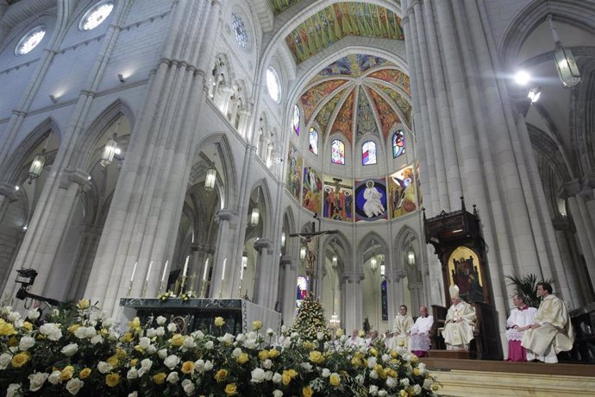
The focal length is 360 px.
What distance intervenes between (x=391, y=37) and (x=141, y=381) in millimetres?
20576

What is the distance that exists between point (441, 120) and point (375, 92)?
602 inches

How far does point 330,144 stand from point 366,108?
3.42 meters

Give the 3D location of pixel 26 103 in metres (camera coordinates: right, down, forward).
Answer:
(-10.45, -3.64, 13.78)

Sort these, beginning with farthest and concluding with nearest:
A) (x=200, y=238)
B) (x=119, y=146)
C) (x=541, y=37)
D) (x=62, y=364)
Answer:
1. (x=200, y=238)
2. (x=119, y=146)
3. (x=541, y=37)
4. (x=62, y=364)

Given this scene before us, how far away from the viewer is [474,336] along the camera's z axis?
611 cm

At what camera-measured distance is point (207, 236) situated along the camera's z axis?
760 inches

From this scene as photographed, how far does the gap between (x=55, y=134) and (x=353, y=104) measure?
17091 millimetres

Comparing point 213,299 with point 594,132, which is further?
point 594,132

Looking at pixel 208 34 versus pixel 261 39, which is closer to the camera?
pixel 208 34

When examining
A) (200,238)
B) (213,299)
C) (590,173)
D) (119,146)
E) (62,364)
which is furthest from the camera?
(200,238)

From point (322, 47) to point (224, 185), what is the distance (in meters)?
10.9

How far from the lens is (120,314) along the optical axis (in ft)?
19.4

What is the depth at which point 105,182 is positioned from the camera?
56.7 feet

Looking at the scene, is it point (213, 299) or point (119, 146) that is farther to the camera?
point (119, 146)

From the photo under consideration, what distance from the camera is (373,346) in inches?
97.0

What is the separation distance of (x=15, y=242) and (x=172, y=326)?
18195mm

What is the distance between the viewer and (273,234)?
16781 millimetres

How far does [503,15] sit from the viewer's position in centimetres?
933

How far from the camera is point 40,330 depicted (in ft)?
5.32

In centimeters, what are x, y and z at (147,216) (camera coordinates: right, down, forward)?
(-398, 47, 946)

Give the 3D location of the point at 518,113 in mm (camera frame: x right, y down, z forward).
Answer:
(5406, -2076, 8742)

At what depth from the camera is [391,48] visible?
1884cm
